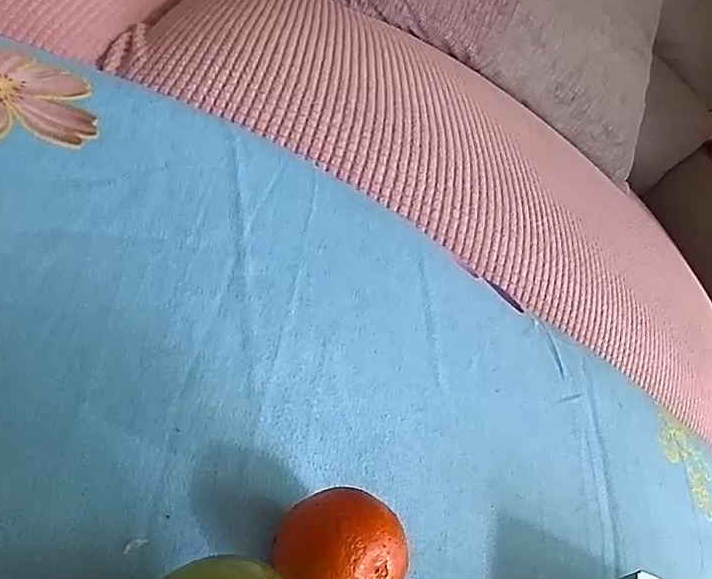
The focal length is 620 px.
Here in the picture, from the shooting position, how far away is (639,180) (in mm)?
910

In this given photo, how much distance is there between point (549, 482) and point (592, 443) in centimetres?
5.5

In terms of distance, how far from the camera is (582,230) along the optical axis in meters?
0.47

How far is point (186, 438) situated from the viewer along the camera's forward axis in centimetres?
15.3

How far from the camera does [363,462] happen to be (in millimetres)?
186

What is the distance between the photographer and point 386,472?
0.619 ft

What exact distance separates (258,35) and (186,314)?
29.5 cm

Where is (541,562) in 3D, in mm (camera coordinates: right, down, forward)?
(75, 96, 210)

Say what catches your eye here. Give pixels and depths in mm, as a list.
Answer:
- orange (340, 557): 133 mm

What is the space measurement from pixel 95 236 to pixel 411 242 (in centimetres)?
15.2

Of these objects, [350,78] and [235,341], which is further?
[350,78]

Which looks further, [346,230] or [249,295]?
[346,230]

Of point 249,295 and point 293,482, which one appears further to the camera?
point 249,295

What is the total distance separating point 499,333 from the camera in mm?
289

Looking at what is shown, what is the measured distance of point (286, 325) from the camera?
0.20 meters

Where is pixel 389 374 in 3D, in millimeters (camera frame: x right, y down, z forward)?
(12, 30, 220)

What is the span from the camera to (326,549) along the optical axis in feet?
0.44

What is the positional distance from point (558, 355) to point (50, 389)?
25.8cm
